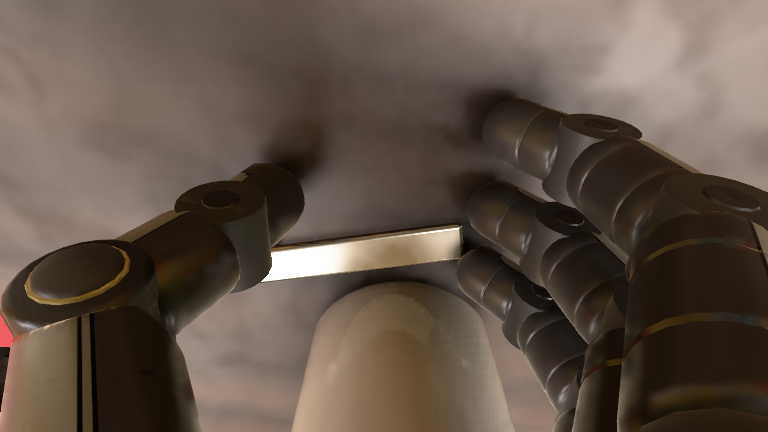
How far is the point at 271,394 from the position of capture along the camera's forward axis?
0.784ft

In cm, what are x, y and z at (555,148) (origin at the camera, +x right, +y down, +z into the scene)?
(4.9, -1.9, 12.2)

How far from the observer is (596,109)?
150 millimetres

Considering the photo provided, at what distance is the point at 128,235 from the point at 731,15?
18.8cm

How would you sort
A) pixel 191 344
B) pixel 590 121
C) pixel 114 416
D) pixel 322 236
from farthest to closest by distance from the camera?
pixel 191 344
pixel 322 236
pixel 590 121
pixel 114 416

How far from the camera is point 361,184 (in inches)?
6.60

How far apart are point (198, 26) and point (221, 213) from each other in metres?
0.063

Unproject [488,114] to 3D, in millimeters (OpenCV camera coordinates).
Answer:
(34, -33, 141)

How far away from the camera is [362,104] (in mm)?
151

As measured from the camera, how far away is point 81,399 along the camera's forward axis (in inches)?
2.72

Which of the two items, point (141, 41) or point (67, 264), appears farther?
point (141, 41)

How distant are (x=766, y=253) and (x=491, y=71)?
0.096 m

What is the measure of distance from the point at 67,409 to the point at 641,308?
9.2cm

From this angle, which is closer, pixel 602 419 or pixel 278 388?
pixel 602 419

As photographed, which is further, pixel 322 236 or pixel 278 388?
pixel 278 388

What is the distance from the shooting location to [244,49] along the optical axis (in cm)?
14.1

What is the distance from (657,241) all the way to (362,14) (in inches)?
4.13

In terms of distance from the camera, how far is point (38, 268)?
9.2cm

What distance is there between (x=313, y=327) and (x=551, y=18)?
163 mm

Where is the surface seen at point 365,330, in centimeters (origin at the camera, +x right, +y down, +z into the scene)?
(-0.7, 4.5, 16.8)

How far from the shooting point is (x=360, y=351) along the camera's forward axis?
159 mm

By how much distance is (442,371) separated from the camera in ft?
0.493

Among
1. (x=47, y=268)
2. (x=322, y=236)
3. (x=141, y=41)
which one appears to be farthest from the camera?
(x=322, y=236)
